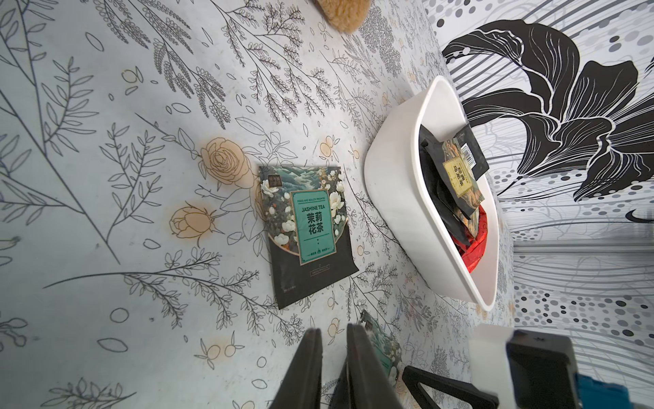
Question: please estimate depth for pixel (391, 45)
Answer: Approximately 31.2cm.

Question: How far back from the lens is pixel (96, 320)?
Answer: 9.7cm or so.

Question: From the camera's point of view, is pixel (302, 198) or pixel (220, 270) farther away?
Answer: pixel (302, 198)

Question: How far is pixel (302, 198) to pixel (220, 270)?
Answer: The distance is about 7.1cm.

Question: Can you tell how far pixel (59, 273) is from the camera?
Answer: Approximately 9.2cm.

